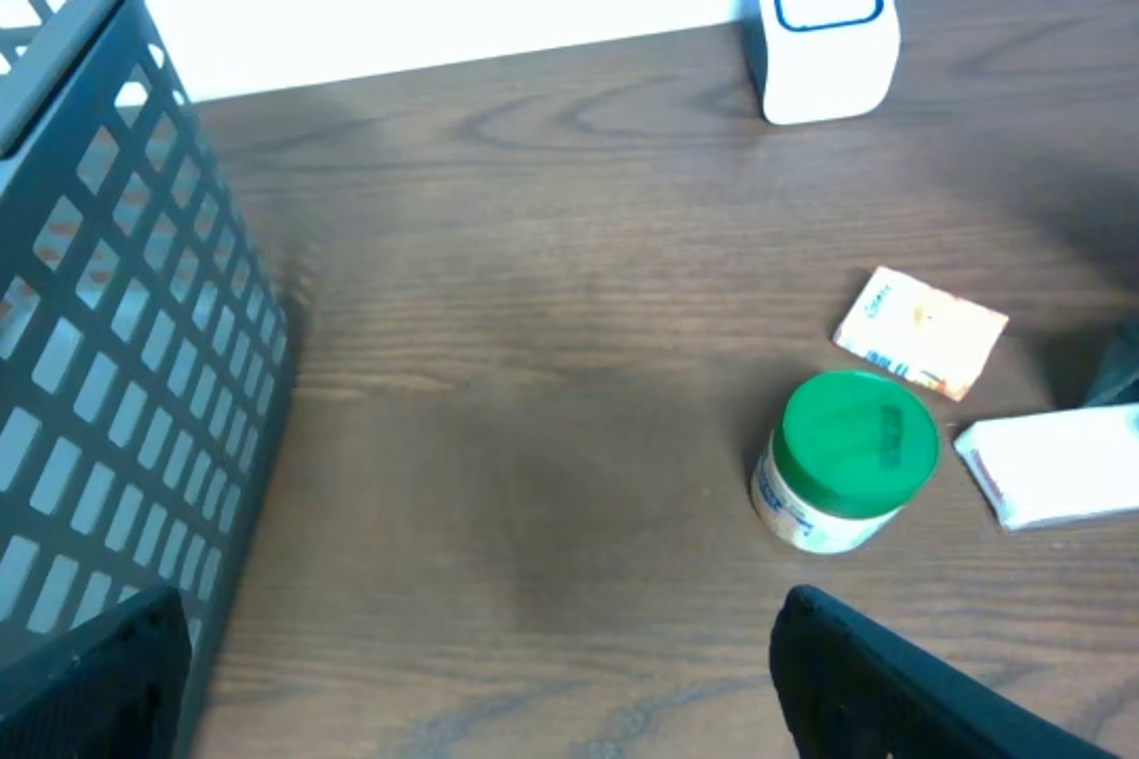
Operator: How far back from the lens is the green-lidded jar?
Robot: 30.3 cm.
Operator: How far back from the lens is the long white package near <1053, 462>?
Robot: 34.5 cm.
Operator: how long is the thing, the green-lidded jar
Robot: 9.5 cm.
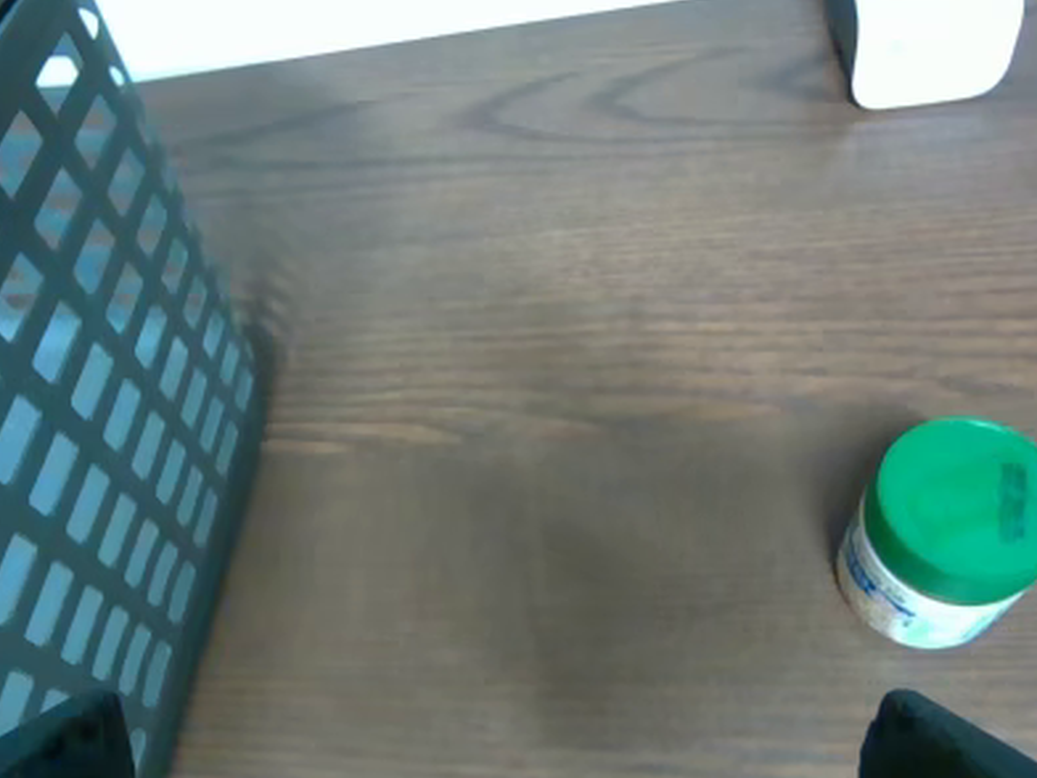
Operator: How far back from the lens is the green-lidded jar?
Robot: 29.6 cm.
